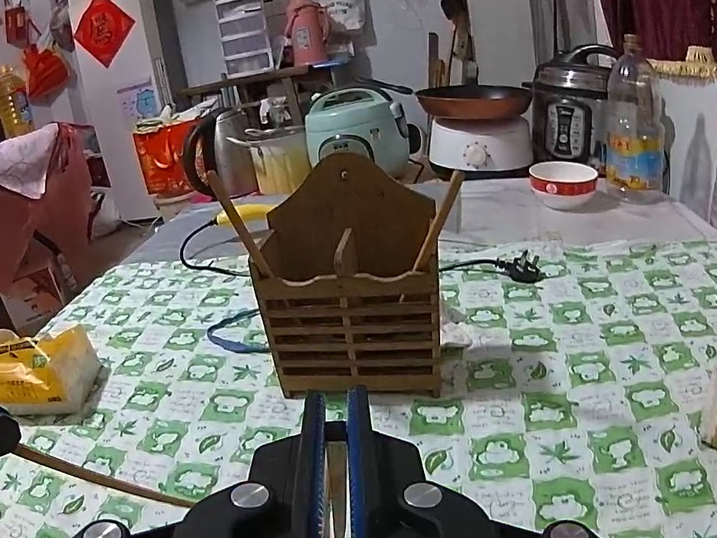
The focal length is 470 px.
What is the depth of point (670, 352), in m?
0.363
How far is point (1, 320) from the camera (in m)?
1.732
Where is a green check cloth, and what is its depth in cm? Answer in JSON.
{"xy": [568, 410], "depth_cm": 34.1}
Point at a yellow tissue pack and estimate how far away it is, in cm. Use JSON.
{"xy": [31, 375], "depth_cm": 40.3}
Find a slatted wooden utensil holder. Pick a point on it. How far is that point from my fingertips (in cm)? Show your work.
Where the fingertips would meet: pixel (341, 413), depth ~ 12.9 cm
Slatted wooden utensil holder: pixel (346, 268), depth ~ 35.5 cm
Forward = object depth - fingertip depth = 35.5 - 12.9 = 22.6 cm
Right of the fingertips ~ 0.6 cm
Down from the fingertips ~ -4.8 cm
Straight-line distance = sqrt(forward**2 + right**2 + down**2) = sqrt(22.6**2 + 0.6**2 + (-4.8)**2) = 23.1 cm
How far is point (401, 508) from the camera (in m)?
0.078
